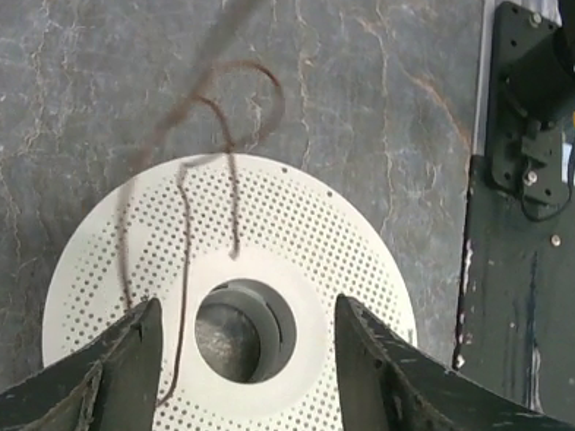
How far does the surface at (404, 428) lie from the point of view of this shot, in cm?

7.8

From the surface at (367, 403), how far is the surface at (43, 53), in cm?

35.8

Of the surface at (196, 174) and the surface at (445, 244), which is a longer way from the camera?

surface at (445, 244)

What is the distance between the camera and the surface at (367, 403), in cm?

10.0

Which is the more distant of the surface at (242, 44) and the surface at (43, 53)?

surface at (242, 44)

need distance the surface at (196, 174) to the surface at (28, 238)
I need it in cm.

11.2

